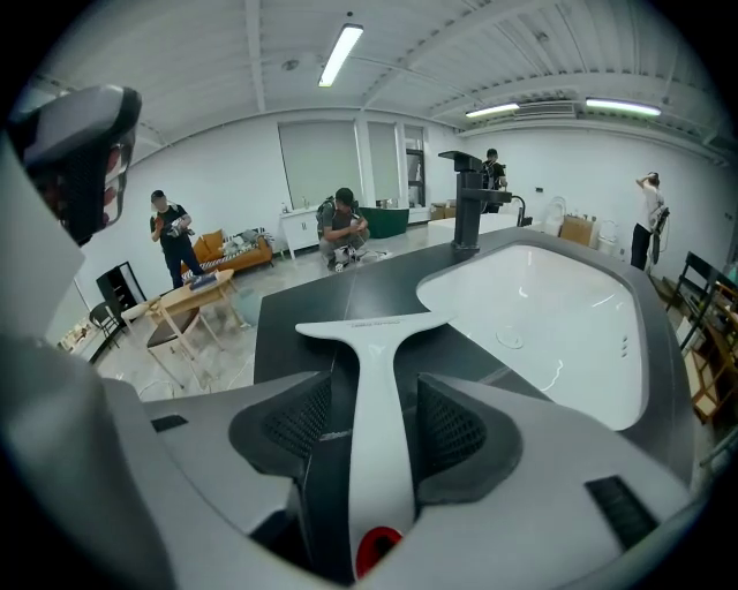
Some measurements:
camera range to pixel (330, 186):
3.25 meters
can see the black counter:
1
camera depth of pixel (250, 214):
2.73 meters
